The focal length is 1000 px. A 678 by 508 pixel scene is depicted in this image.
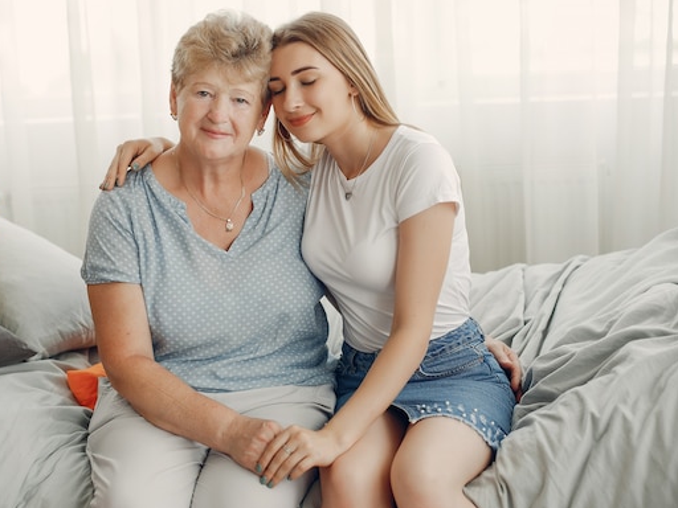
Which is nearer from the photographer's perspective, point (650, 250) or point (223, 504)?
point (223, 504)

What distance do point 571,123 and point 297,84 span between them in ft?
5.19

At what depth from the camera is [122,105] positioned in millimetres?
3323

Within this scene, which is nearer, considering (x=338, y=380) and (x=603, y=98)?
(x=338, y=380)

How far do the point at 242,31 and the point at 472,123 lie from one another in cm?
151

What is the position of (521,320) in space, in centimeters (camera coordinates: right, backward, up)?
(42, -232, -15)

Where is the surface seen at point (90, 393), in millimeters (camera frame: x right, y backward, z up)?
(-515, -2057, -290)

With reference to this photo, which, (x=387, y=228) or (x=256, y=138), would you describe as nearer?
(x=387, y=228)

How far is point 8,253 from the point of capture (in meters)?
2.36

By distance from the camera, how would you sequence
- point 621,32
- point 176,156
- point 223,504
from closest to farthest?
point 223,504 → point 176,156 → point 621,32

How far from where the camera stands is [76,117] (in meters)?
3.29

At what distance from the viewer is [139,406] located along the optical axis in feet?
5.73

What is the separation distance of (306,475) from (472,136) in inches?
70.5

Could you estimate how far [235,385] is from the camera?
184cm

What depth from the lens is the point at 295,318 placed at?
190 cm

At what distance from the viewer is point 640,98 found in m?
3.15

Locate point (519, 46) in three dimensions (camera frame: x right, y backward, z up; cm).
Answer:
(56, -314, 65)

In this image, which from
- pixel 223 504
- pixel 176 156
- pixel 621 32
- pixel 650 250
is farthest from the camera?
pixel 621 32

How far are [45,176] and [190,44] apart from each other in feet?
5.82

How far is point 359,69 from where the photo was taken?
190 centimetres

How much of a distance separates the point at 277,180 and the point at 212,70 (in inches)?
11.0

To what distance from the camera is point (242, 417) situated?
5.54 ft

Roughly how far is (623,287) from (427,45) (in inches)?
50.8
